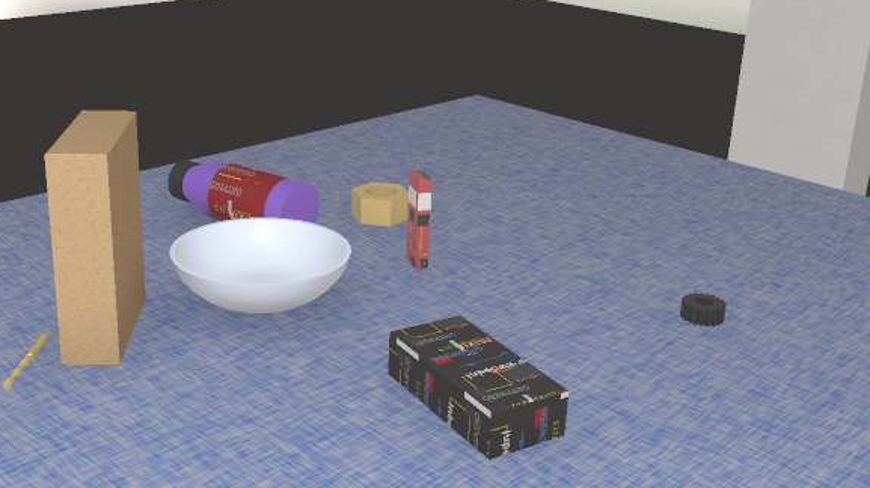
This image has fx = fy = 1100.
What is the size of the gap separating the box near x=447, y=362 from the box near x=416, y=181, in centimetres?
13

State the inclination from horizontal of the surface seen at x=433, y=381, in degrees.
90

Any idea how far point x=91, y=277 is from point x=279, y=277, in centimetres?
15

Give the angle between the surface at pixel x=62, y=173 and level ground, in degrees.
90

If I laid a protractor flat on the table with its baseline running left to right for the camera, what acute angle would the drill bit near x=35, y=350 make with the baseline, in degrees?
89

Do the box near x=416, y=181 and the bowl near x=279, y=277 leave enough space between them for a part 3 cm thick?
yes

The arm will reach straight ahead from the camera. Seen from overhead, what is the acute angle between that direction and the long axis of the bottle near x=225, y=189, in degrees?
59

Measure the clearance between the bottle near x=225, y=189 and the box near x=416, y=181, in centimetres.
8

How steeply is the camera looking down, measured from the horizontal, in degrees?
22

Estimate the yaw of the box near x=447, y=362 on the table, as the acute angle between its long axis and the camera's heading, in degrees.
34

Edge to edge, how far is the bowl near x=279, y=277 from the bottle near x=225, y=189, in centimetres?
2

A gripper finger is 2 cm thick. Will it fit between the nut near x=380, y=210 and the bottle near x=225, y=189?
yes

